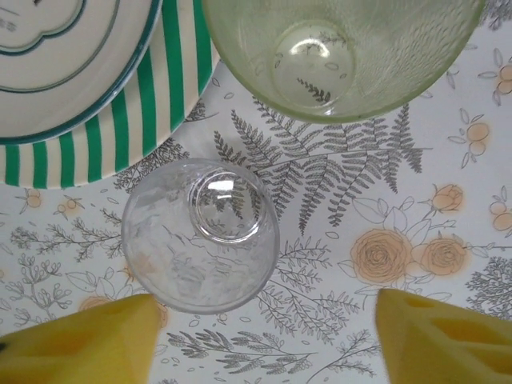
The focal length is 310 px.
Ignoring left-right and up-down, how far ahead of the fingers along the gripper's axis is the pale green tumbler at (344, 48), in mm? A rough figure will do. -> The axial distance from the jaws to the pale green tumbler at (344, 48) is 143 mm.
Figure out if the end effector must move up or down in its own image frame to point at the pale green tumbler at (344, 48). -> Judging by the wrist camera, the tool tip reaches alignment with the pale green tumbler at (344, 48) by moving up.
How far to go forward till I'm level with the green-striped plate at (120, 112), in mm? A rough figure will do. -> The along-axis distance from the fingertips to the green-striped plate at (120, 112) works out to 128 mm.
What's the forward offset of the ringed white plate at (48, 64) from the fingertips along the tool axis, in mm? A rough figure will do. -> The gripper's remaining advance to be level with the ringed white plate at (48, 64) is 134 mm.
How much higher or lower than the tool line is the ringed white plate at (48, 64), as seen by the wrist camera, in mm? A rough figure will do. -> In the end effector frame, the vertical misalignment between the approach axis and the ringed white plate at (48, 64) is 60 mm up.
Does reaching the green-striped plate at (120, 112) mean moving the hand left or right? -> With respect to the fingers, the green-striped plate at (120, 112) is located on the left.
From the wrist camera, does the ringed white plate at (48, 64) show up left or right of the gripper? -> To line up with the ringed white plate at (48, 64), the gripper must shift left.
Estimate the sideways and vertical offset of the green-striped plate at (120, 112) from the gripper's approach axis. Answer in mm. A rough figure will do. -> The alignment correction needed for the green-striped plate at (120, 112) in the tool frame is 89 mm left and 32 mm up.
